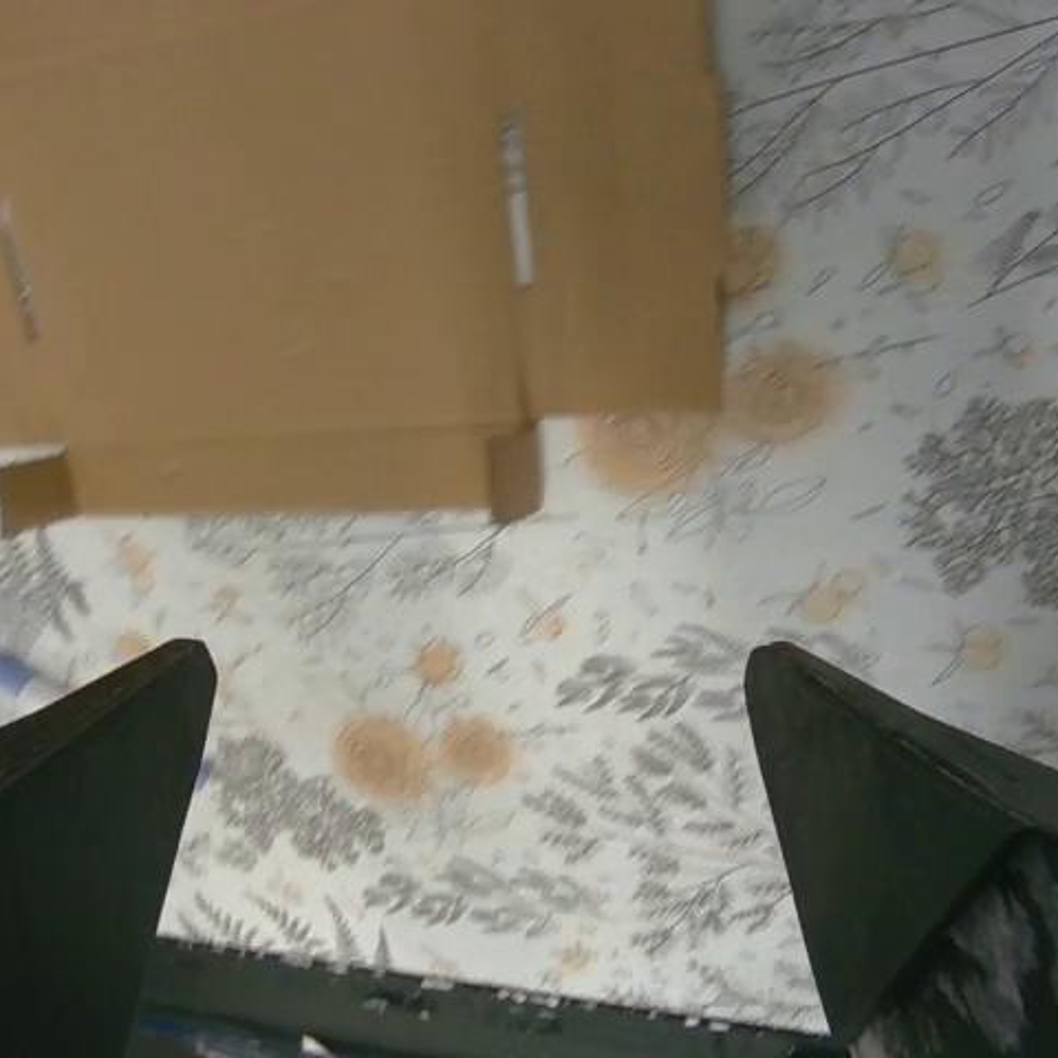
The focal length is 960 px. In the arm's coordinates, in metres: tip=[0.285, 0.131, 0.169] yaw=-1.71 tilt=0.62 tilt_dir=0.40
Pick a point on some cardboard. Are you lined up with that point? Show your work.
Cardboard: at (210, 270)
Going straight down, the gripper lands at: (666, 423)
Gap right in the picture ≈ -0.158 m
Gap up in the picture ≈ 0.042 m
Picture right, in the arm's axes = (cos(yaw), sin(yaw)) = (cos(-1.71), sin(-1.71)) = (-0.139, -0.990)
Picture up, in the arm's axes = (-sin(yaw), cos(yaw)) = (0.990, -0.139)
Move = gap right × picture right + gap up × picture up = -0.158 × (-0.139, -0.990) + 0.042 × (0.990, -0.139) = (0.064, 0.151) m
Target = tip + move = (0.285, 0.131) + (0.064, 0.151) = (0.349, 0.282) m
Length of the move = √(0.064² + 0.151²) = 0.164 m
Lined up (within 0.02 m)? 0.164 ≥ 0.02, so no
